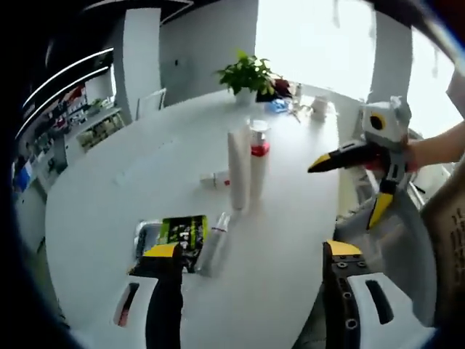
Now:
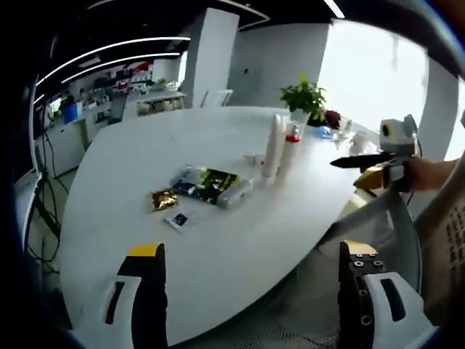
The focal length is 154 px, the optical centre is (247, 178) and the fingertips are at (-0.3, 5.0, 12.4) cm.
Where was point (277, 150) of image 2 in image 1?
[244, 175]
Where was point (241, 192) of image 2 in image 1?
[219, 245]
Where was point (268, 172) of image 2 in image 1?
[240, 204]
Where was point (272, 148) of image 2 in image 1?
[238, 175]
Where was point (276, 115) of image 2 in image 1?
[230, 130]
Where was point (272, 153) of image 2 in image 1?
[239, 182]
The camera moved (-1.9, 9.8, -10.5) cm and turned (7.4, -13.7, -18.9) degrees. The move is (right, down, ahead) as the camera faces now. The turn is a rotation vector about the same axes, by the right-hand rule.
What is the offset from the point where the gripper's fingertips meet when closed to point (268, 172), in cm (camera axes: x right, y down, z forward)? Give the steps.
Match in image 1: (240, 204)
Lens distortion: small
With the camera's turn undone = (240, 204) rotated by (-7.4, 13.7, 18.9) degrees = (265, 227)
Shift in y = 227 - 172 = 55 px
Pixels from centre = 227 - 178 = 49 px
Depth = (focal length · move down - pixels from centre · move ahead) / shift = (154 · 9.8 - 49 · (-10.5)) / 55 = (1509.2 - (-514.5)) / 55 = 2023.7 / 55 = 36.8 cm
Right of the camera = (x - centre x) · depth / focal length = (268 - 247) · 36.8 / 154 = 5.0 cm
Down from the camera = (y - centre y) · depth / focal length = (172 - 178) · 36.8 / 154 = -1.4 cm
Offset = (right, down, depth) - fingertips = (5.0, -1.4, 36.8) - (-0.3, 5.0, 12.4) = (5.3, -6.4, 24.4) cm
Between the fingers? no
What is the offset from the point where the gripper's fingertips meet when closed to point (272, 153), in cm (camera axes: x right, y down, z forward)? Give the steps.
Match in image 1: (239, 182)
Lens distortion: small
With the camera's turn undone = (239, 182) rotated by (-7.4, 13.7, 18.9) degrees = (271, 205)
Shift in y = 205 - 153 = 52 px
Pixels from centre = 205 - 178 = 27 px
Depth = (focal length · move down - pixels from centre · move ahead) / shift = (154 · 9.8 - 27 · (-10.5)) / 52 = (1509.2 - (-283.5)) / 52 = 1792.7 / 52 = 34.5 cm
Right of the camera = (x - centre x) · depth / focal length = (272 - 247) · 34.5 / 154 = 5.6 cm
Down from the camera = (y - centre y) · depth / focal length = (153 - 178) · 34.5 / 154 = -5.6 cm
Offset = (right, down, depth) - fingertips = (5.6, -5.6, 34.5) - (-0.3, 5.0, 12.4) = (5.9, -10.6, 22.1) cm
Between the fingers? no
